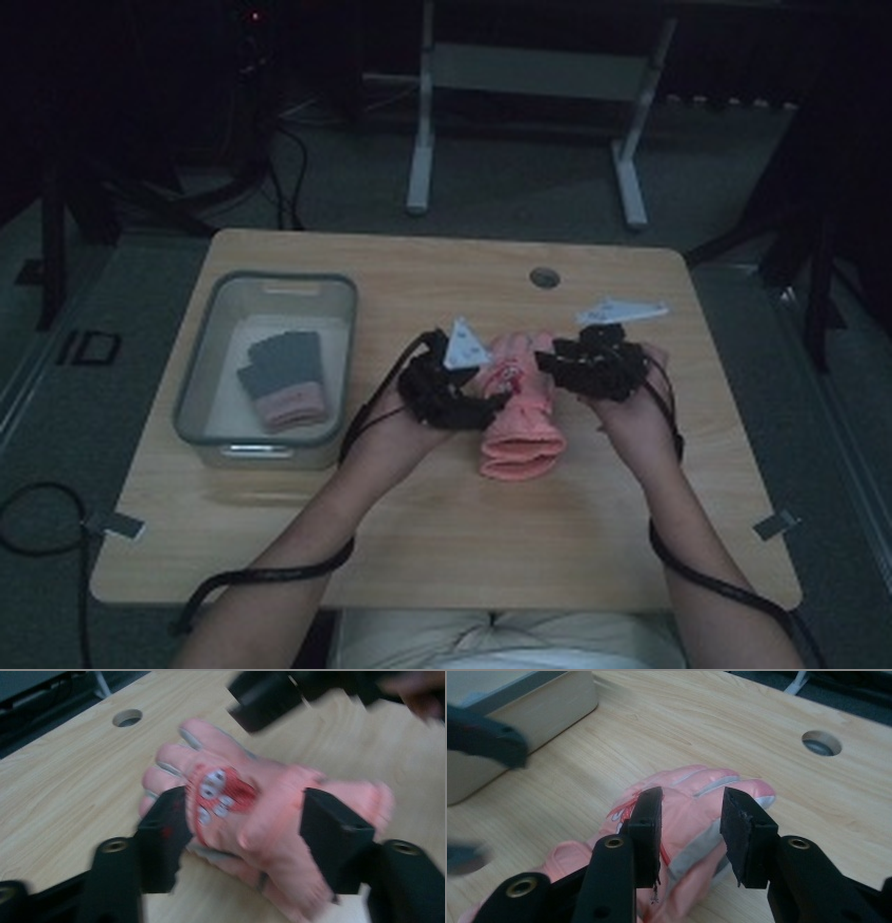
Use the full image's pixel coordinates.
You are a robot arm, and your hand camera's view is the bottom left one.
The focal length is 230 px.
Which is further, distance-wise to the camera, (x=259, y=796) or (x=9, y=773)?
(x=9, y=773)

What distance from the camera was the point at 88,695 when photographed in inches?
63.24

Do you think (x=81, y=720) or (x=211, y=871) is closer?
(x=211, y=871)

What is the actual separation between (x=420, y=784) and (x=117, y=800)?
1.169 ft

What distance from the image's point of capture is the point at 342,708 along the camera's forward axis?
35.4cm

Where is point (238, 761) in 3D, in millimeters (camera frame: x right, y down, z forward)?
(12, -27, 177)

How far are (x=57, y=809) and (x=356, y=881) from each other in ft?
1.036

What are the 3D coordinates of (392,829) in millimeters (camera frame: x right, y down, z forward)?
(172, 33, 230)

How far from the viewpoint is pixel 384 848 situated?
6.7cm

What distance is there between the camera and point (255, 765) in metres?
0.172

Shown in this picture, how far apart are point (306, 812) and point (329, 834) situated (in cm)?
1.7

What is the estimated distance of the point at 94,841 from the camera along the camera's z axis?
0.246 metres

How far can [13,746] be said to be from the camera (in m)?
1.353

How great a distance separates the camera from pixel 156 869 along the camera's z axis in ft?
0.247

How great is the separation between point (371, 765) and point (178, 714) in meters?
0.290

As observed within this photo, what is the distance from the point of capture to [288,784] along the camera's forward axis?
0.148 m

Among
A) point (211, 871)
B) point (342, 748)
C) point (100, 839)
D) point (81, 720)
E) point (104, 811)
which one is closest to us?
point (211, 871)
